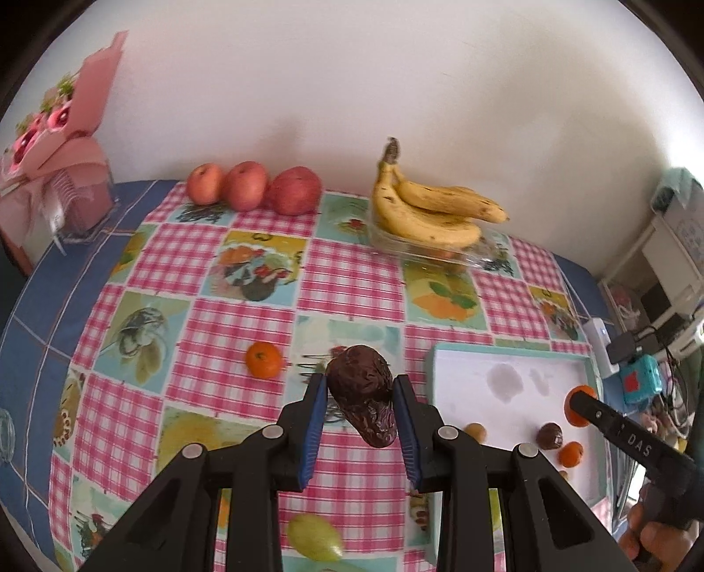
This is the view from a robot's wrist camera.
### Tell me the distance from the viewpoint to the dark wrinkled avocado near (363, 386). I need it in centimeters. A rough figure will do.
12

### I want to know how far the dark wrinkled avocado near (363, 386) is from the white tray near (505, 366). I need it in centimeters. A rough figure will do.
27

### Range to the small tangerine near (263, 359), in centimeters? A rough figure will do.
24

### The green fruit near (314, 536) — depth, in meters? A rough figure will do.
0.15

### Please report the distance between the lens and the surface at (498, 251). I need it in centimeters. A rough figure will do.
44

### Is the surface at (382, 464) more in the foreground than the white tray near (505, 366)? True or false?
True.

